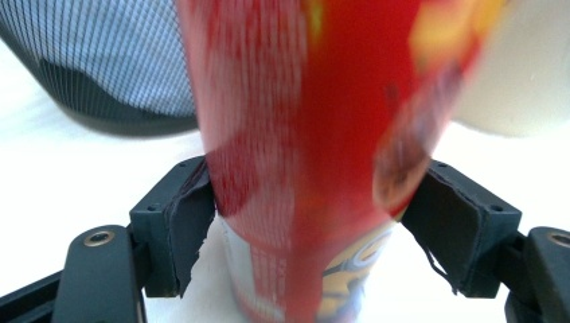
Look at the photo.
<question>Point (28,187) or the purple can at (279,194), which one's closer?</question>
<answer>No purple can in view, so I can't say.</answer>
